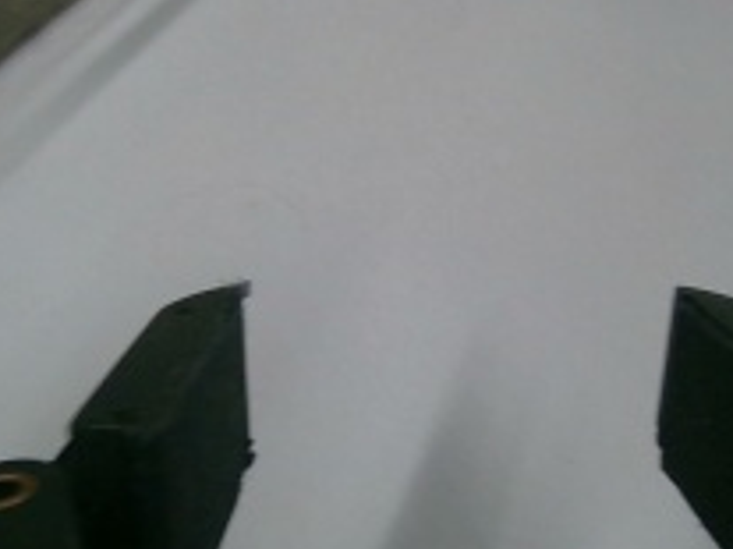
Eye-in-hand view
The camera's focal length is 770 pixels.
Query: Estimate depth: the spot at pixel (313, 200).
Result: ~8.3 inches
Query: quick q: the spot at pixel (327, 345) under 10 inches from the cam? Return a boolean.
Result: true
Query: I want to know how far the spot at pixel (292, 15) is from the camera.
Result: ~10.4 inches
